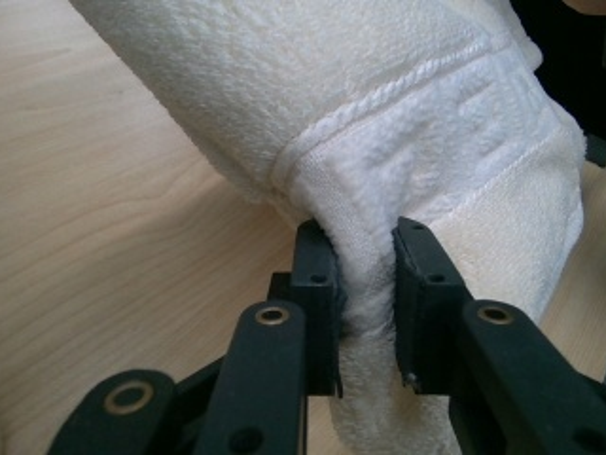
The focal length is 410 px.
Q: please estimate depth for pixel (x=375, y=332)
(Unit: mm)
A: It's about 91 mm away.
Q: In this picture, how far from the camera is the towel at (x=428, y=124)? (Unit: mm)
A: Roughly 114 mm from the viewpoint.
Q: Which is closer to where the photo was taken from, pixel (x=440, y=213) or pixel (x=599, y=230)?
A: Pixel (x=440, y=213), by the look of it.
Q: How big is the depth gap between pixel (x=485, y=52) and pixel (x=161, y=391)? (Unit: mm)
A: 85 mm more distance.
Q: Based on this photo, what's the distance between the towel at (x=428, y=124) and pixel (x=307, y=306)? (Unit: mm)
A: Close to 67 mm.
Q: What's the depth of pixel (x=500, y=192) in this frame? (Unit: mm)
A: Around 130 mm.
